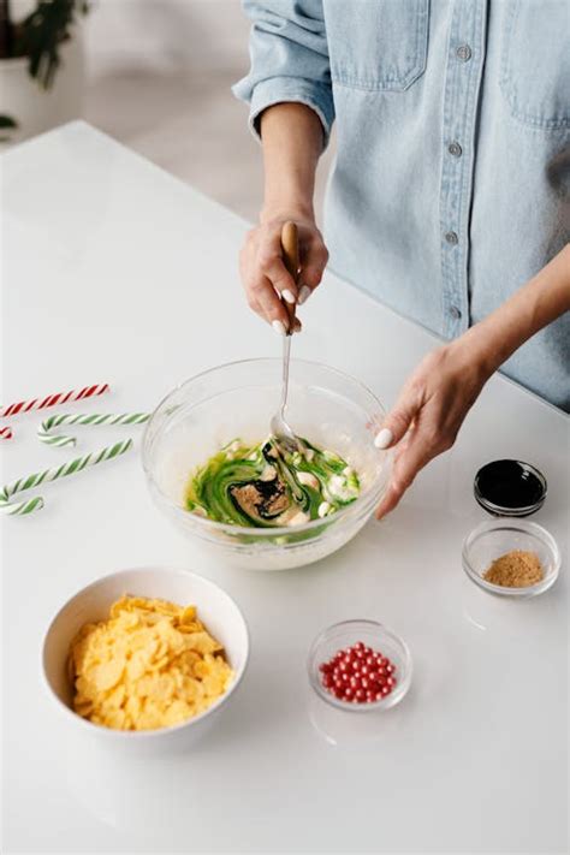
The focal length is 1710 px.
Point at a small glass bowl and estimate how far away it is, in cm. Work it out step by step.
Location: (370, 640)
Edges: (310, 648), (411, 670)
Apparent span = √((411 − 310)² + (670 − 648)²) = 103 px
Actual span ≈ 8.1 cm
Depth = focal length × actual span ÷ apparent span = 1710 × 8.1 ÷ 103 = 134.5 cm
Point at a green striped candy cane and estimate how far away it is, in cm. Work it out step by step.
Location: (84, 421)
Edges: (37, 432), (149, 413)
Apparent span = √((149 − 37)² + (432 − 413)²) = 114 px
Actual span ≈ 10.2 cm
Depth = focal length × actual span ÷ apparent span = 1710 × 10.2 ÷ 114 = 153.0 cm
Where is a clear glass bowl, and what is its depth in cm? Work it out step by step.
Location: (248, 421)
Edges: (144, 450), (390, 455)
Apparent span = √((390 − 144)² + (455 − 450)²) = 246 px
Actual span ≈ 21.6 cm
Depth = focal length × actual span ÷ apparent span = 1710 × 21.6 ÷ 246 = 150.1 cm
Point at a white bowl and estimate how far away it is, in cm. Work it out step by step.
Location: (143, 587)
Edges: (42, 671), (242, 616)
Apparent span = √((242 − 42)² + (671 − 616)²) = 207 px
Actual span ≈ 16.0 cm
Depth = focal length × actual span ÷ apparent span = 1710 × 16.0 ÷ 207 = 132.2 cm
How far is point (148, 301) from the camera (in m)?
1.692
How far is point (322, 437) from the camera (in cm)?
151.5
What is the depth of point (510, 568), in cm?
138.4
